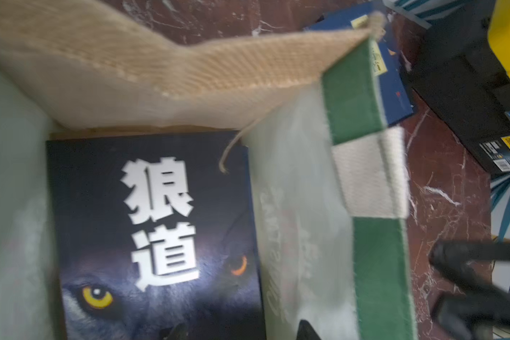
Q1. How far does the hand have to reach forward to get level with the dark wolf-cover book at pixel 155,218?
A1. The dark wolf-cover book at pixel 155,218 is 97 mm ahead.

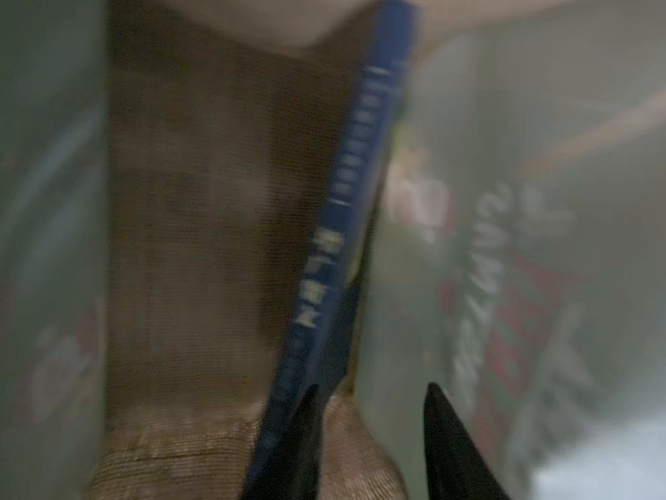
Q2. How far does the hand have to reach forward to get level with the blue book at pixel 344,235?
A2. The blue book at pixel 344,235 is 11 mm ahead.

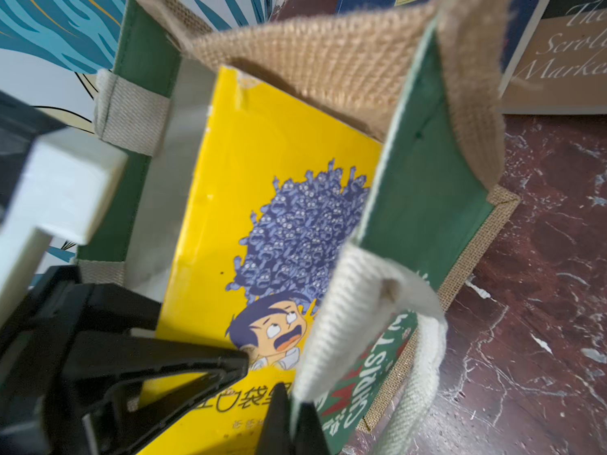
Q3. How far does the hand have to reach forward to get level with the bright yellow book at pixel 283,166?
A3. The bright yellow book at pixel 283,166 is 46 mm ahead.

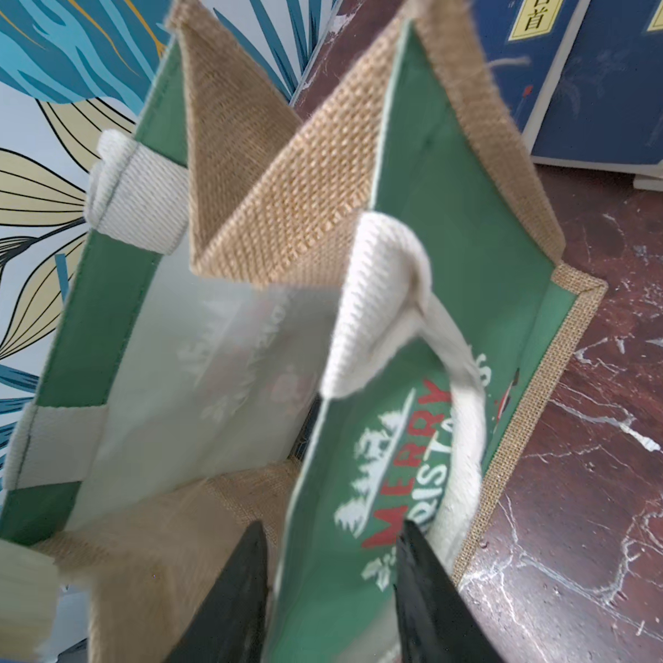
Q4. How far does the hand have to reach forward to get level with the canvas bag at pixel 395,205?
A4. The canvas bag at pixel 395,205 is 16 mm ahead.

